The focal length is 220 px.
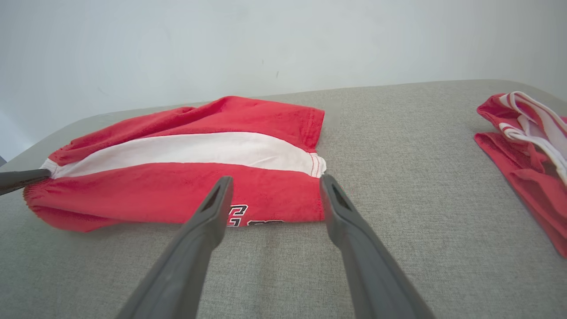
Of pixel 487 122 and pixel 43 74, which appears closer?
pixel 487 122

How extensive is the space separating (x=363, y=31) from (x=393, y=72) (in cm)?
12.3

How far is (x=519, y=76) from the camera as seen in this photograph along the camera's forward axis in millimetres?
480

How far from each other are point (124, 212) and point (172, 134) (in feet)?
0.298

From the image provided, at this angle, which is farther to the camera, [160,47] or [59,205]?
[160,47]

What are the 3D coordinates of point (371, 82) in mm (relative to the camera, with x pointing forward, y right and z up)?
(544, 220, 237)

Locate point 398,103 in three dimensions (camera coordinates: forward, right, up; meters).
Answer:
(0.313, 0.166, 0.105)

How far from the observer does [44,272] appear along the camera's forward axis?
0.628 ft

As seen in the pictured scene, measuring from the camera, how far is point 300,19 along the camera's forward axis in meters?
0.485

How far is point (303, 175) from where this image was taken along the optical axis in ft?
0.631

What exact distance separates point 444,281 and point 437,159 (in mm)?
122

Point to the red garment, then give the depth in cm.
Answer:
[527,146], 17.9 cm

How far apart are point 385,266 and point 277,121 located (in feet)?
0.681

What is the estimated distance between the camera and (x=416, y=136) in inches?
9.62

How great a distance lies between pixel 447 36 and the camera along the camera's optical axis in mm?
461

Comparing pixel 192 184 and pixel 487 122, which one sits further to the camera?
pixel 487 122

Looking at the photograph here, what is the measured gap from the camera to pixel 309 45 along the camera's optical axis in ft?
1.694

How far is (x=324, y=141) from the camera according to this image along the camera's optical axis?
0.852 ft
